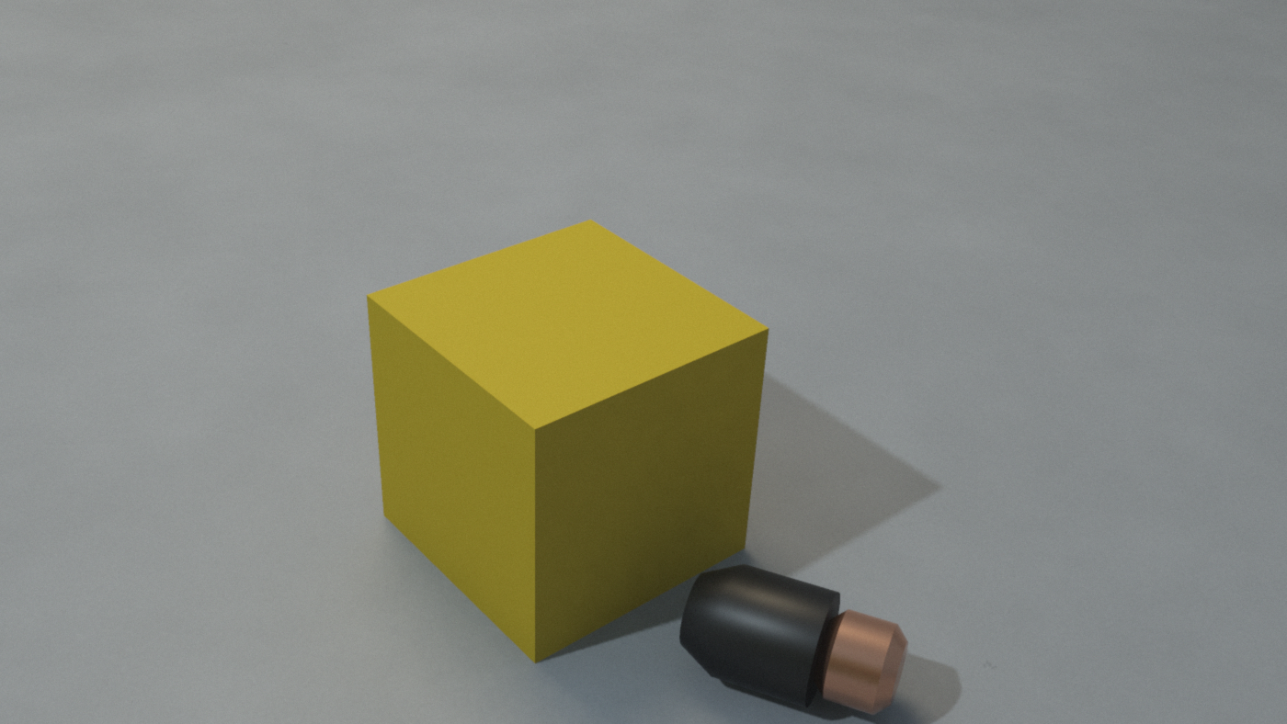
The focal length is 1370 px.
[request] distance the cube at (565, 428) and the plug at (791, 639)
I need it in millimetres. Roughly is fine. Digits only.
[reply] 54
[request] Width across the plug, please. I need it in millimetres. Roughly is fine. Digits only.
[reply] 21
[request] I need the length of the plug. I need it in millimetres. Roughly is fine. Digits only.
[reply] 39
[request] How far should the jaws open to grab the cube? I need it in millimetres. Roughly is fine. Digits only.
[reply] 84
